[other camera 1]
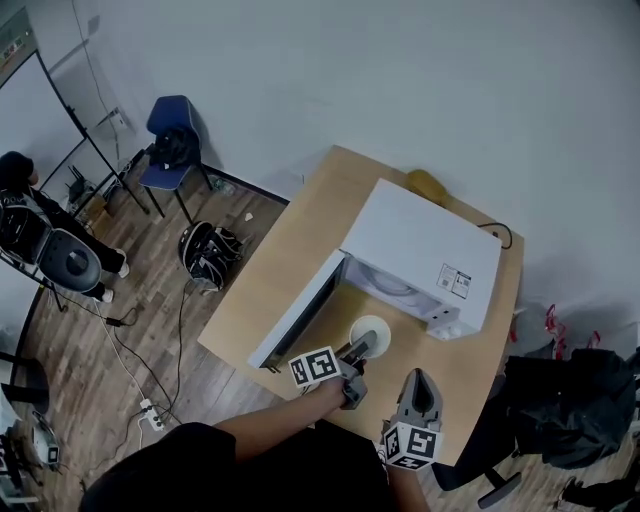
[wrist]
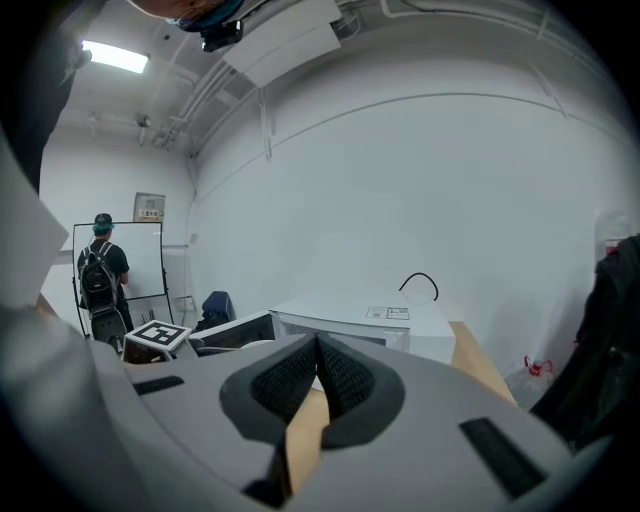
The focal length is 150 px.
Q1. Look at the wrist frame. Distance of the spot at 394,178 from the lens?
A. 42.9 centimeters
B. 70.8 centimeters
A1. B.

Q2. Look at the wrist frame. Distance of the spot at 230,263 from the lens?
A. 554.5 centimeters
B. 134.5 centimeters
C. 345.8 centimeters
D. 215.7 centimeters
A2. B.

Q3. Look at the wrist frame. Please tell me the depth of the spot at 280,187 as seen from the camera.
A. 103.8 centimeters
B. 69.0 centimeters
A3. A.

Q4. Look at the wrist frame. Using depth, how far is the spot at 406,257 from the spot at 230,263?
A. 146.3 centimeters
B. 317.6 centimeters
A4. A.

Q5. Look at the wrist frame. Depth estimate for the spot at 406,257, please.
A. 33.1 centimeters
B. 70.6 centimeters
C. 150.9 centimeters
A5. B.

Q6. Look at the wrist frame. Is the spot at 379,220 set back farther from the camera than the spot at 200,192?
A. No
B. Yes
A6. A.

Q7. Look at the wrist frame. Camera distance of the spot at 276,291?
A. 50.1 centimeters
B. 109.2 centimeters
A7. B.

